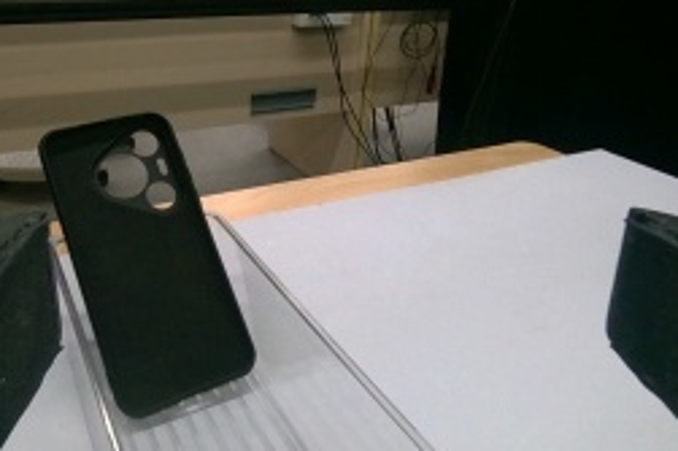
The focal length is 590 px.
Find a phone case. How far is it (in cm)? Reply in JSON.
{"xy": [147, 266], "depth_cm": 32.7}
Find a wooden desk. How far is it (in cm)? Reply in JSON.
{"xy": [155, 63], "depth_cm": 147.7}
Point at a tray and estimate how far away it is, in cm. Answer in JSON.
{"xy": [303, 446], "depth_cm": 28.8}
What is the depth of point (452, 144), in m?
1.65
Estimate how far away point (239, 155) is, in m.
2.31
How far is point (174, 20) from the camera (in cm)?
145.1
